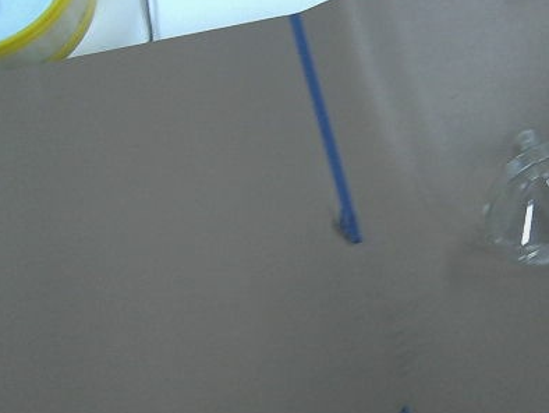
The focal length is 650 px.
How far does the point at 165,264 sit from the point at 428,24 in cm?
32.4

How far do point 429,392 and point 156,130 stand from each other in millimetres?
311

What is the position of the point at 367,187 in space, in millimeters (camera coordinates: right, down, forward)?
(79, -16, 547)

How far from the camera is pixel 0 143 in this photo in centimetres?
55.7

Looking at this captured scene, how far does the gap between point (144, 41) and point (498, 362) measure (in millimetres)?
420

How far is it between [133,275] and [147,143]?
11.2 centimetres

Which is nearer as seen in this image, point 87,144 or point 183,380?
point 183,380

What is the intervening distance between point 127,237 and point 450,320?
27.2 cm

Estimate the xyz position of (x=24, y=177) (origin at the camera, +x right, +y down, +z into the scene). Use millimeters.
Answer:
(-202, -23, 548)

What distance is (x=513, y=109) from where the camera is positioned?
0.57 m

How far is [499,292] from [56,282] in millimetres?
358

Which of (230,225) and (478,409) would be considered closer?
(478,409)

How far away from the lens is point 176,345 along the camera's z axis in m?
0.51

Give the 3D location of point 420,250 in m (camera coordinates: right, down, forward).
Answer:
(0.122, 0.037, 0.534)

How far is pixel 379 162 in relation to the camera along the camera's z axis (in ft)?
1.82

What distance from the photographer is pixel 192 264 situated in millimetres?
531

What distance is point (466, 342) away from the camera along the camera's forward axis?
50.9 cm

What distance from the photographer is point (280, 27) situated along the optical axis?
1.946 feet

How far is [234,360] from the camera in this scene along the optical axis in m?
0.50

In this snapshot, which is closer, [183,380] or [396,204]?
[183,380]

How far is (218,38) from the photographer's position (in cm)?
59.0
